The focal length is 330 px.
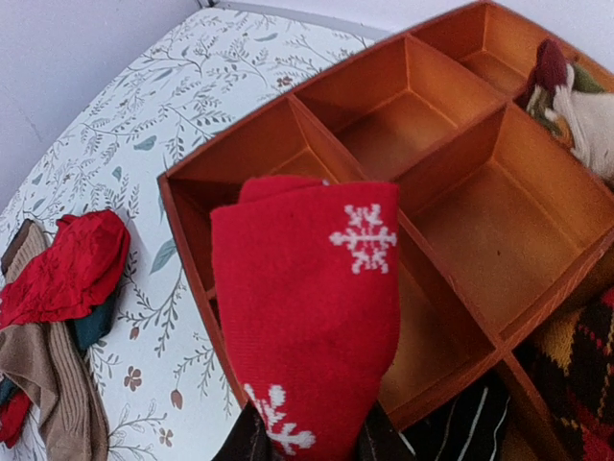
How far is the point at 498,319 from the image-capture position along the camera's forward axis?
0.133 m

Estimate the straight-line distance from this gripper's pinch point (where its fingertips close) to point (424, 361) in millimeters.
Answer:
70

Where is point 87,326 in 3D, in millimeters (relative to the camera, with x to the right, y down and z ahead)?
(-164, 72, 197)

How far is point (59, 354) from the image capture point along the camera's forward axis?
0.186 meters

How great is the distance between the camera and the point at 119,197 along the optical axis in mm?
258

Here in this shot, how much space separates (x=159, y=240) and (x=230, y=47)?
233mm

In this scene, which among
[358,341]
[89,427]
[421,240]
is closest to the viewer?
[358,341]

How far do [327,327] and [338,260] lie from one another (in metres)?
0.014

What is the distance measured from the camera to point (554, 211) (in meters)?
0.138

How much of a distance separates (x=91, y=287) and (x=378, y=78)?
0.788 ft

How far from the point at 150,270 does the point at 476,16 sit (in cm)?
30.5

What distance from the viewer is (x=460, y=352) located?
13.4cm

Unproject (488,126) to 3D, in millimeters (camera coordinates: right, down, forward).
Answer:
(92, -52, 144)

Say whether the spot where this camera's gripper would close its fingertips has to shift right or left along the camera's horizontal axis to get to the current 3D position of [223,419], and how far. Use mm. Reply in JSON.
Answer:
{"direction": "left", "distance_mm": 48}

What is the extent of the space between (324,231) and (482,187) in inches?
5.31

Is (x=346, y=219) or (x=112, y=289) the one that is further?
(x=112, y=289)

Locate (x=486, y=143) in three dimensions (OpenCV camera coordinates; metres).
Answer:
(0.096, -0.046, 0.155)

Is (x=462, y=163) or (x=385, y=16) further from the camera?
(x=385, y=16)

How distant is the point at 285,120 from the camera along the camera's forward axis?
0.621 ft

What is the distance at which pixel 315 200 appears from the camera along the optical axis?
0.072 metres

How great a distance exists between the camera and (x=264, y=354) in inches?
2.59

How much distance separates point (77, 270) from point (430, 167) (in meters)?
0.250

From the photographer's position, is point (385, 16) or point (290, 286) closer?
point (290, 286)

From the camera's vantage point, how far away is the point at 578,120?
11.1cm

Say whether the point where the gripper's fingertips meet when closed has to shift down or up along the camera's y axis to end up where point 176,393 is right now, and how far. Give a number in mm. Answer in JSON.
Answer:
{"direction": "down", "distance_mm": 46}

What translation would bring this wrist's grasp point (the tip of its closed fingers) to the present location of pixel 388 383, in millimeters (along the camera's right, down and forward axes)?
(36, 20, 45)

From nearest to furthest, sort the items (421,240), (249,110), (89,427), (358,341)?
(358,341) < (421,240) < (89,427) < (249,110)
